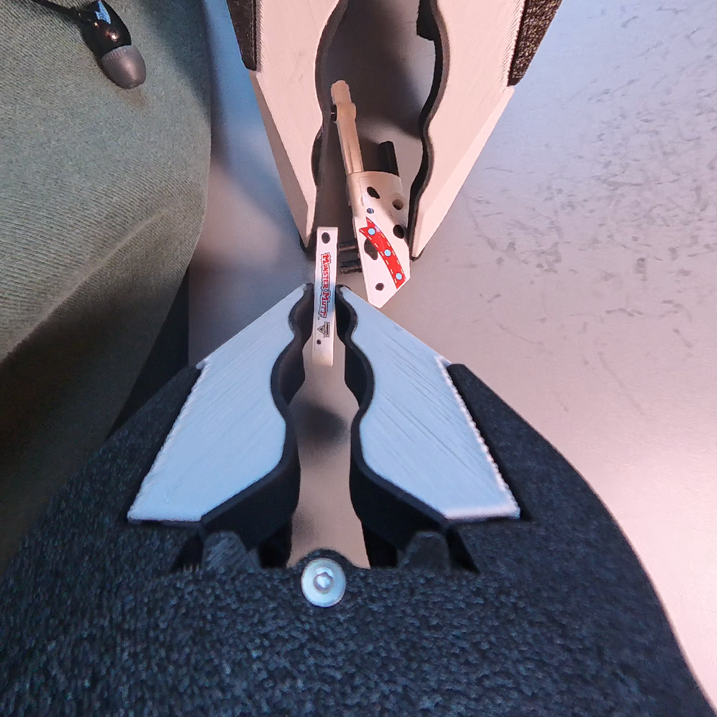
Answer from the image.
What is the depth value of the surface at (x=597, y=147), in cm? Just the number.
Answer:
17.1
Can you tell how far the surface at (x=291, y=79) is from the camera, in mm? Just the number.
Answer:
114
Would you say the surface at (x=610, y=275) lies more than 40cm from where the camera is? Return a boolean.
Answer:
false
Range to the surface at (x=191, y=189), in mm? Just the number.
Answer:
138
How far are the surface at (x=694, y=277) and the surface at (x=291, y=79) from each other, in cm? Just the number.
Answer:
17.4
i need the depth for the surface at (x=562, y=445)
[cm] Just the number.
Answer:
16.3
